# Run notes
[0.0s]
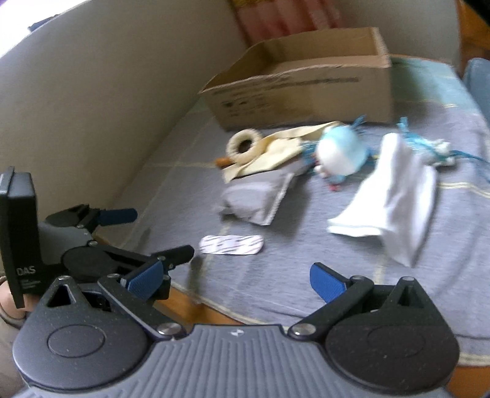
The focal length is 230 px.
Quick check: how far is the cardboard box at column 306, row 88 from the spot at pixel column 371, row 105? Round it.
Approximately 8 cm.

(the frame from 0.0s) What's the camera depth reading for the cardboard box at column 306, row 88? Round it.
Maybe 23 cm.

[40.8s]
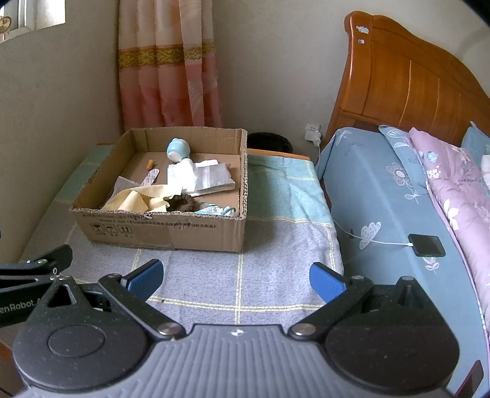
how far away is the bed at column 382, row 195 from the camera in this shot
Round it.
Roughly 65 cm.

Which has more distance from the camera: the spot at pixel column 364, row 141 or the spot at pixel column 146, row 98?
Looks like the spot at pixel column 364, row 141.

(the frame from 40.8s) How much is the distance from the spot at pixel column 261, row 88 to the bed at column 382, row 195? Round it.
The distance is about 78 cm.

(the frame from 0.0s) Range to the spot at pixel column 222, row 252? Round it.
Roughly 22 cm from the viewpoint.

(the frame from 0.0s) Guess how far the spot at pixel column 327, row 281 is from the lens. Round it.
11 cm or so.

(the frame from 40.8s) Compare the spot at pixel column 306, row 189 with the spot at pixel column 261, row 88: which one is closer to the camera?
The closer one is the spot at pixel column 306, row 189.

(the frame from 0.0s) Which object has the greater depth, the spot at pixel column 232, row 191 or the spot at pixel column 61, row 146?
The spot at pixel column 61, row 146 is more distant.

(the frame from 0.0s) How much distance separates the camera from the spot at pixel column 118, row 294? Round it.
Roughly 7 cm from the viewpoint.

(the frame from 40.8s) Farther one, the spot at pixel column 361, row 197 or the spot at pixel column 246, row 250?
I think the spot at pixel column 361, row 197.

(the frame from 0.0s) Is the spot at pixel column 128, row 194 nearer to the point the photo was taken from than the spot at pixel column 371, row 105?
nope

